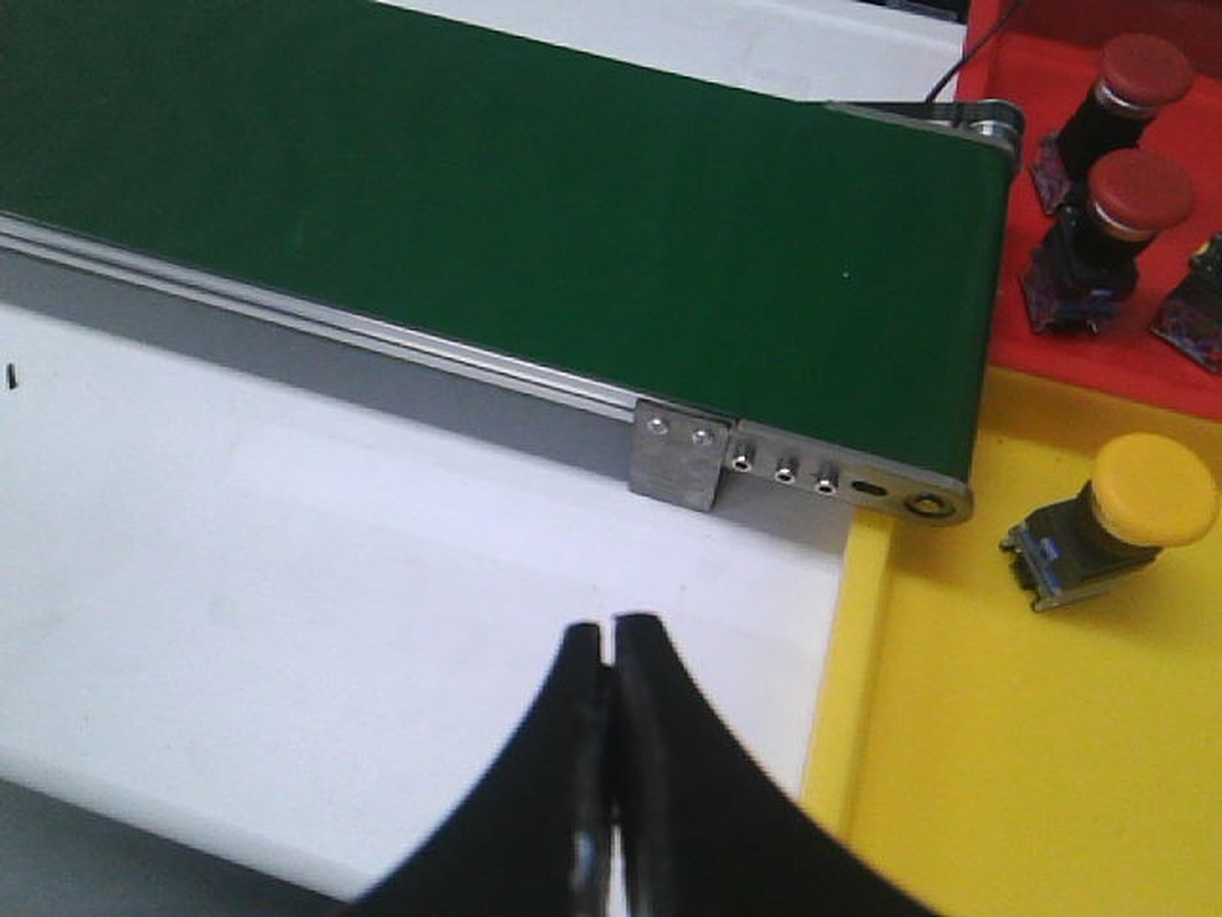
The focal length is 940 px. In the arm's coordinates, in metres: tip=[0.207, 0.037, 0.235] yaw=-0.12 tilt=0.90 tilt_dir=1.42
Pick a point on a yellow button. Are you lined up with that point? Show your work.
Yellow button: pixel (1156, 491)
Where the gripper would land if lowered straight down: (603, 889)
Offset right in the image: about 0.170 m
Offset up in the image: about 0.102 m
Image right, in the arm's axes = (cos(yaw), sin(yaw)) = (cos(-0.12), sin(-0.12)) = (0.993, -0.120)
Image up, in the arm's axes = (-sin(yaw), cos(yaw)) = (0.120, 0.993)
Move = offset right * image right + offset up * image up = 0.170 * (0.993, -0.120) + 0.102 * (0.120, 0.993) = (0.181, 0.081) m
Target = tip + move = (0.207, 0.037) + (0.181, 0.081) = (0.388, 0.118) m
Length of the move = sqrt(0.181^2 + 0.081^2) = 0.198 m
Lined up (within 0.02 m)? 0.198 >= 0.02, so no
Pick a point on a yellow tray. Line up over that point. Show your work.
Yellow tray: pixel (1016, 759)
Where the gripper would land if lowered straight down: (603, 889)
Offset right in the image: about 0.142 m
Offset up in the image: about 0.039 m
Image right, in the arm's axes = (cos(yaw), sin(yaw)) = (cos(-0.12), sin(-0.12)) = (0.993, -0.120)
Image up, in the arm's axes = (-sin(yaw), cos(yaw)) = (0.120, 0.993)
Move = offset right * image right + offset up * image up = 0.142 * (0.993, -0.120) + 0.039 * (0.120, 0.993) = (0.146, 0.022) m
Target = tip + move = (0.207, 0.037) + (0.146, 0.022) = (0.353, 0.059) m
Length of the move = sqrt(0.146^2 + 0.022^2) = 0.148 m
Lined up already (within 0.02 m)? 0.148 >= 0.02, so no
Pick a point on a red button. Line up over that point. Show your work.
Red button: pixel (1148, 71)
Where the gripper would land if lowered straight down: (603, 889)
Offset right in the image: about 0.223 m
Offset up in the image: about 0.292 m
Image right, in the arm's axes = (cos(yaw), sin(yaw)) = (cos(-0.12), sin(-0.12)) = (0.993, -0.120)
Image up, in the arm's axes = (-sin(yaw), cos(yaw)) = (0.120, 0.993)
Move = offset right * image right + offset up * image up = 0.223 * (0.993, -0.120) + 0.292 * (0.120, 0.993) = (0.256, 0.263) m
Target = tip + move = (0.207, 0.037) + (0.256, 0.263) = (0.463, 0.300) m
Length of the move = sqrt(0.256^2 + 0.263^2) = 0.367 m
Lined up already (within 0.02 m)? 0.367 >= 0.02, so no
